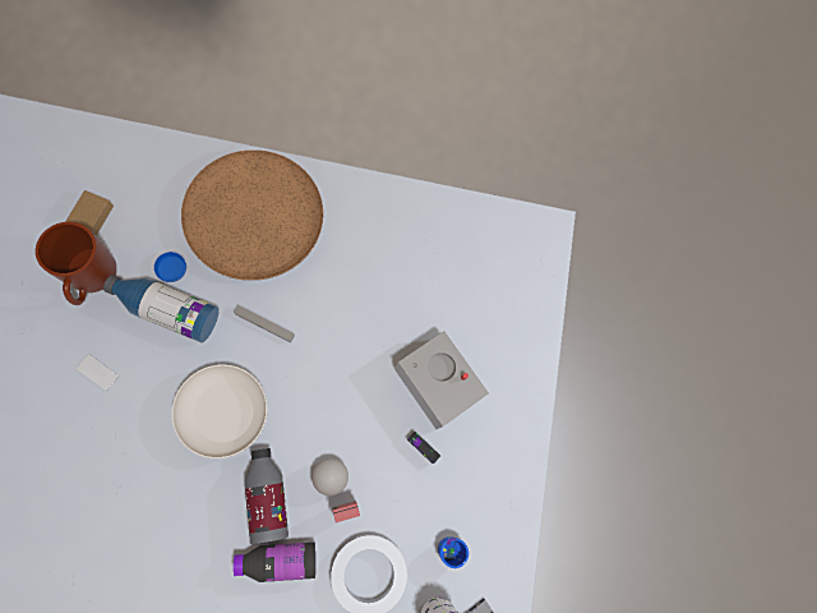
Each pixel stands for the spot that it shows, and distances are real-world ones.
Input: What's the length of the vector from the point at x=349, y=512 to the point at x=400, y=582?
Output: About 14.5 centimetres.
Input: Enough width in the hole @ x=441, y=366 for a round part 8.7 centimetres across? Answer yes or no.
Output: No.
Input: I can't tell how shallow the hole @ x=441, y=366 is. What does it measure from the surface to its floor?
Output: About 1.4 centimetres.
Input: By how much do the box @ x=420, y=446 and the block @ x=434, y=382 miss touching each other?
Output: About 2.8 centimetres.
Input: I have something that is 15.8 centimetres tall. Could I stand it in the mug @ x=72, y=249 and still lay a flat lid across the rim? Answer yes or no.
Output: No.
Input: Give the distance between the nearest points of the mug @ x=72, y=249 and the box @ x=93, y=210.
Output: About 1.3 centimetres.
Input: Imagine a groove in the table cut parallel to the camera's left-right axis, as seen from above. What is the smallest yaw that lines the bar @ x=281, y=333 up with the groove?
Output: About 26°.
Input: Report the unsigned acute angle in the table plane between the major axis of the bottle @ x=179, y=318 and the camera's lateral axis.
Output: About 22°.
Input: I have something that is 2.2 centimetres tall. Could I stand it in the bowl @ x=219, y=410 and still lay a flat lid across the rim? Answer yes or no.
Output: Yes.
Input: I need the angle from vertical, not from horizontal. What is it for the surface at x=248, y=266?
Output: About 88°.
